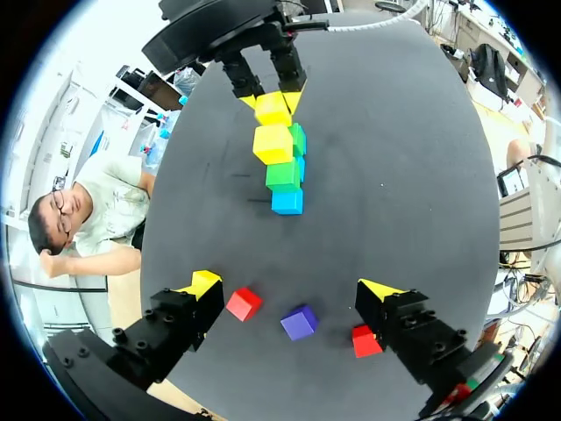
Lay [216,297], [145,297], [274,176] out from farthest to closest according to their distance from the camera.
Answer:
[145,297]
[274,176]
[216,297]

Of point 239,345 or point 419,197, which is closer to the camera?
point 419,197

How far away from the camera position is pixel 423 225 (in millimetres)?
180

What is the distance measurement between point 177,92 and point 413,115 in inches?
85.79

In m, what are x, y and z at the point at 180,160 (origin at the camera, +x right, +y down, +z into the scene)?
(-0.230, -0.115, 0.329)

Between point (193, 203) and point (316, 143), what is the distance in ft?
0.74

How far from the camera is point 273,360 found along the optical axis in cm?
20.2

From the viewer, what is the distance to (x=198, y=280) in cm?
22.7

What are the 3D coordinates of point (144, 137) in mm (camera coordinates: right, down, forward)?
(-1343, -718, 1208)

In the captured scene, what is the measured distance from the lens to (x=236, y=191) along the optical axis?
26.7cm

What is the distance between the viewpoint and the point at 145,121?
51.92 inches

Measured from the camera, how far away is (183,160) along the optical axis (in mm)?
325

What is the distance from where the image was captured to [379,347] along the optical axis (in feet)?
0.47

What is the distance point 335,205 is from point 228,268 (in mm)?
171

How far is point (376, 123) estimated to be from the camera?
0.721ft

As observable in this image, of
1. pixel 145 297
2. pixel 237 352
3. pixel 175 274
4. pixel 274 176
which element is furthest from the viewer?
pixel 145 297

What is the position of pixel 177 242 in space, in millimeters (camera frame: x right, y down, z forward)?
(-202, 51, 289)

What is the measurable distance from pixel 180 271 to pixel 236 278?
0.411 feet

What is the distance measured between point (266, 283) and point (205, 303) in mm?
152

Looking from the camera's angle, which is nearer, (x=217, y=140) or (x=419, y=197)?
(x=419, y=197)

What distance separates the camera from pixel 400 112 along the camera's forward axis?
21.1cm

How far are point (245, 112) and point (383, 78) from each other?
10.27 inches
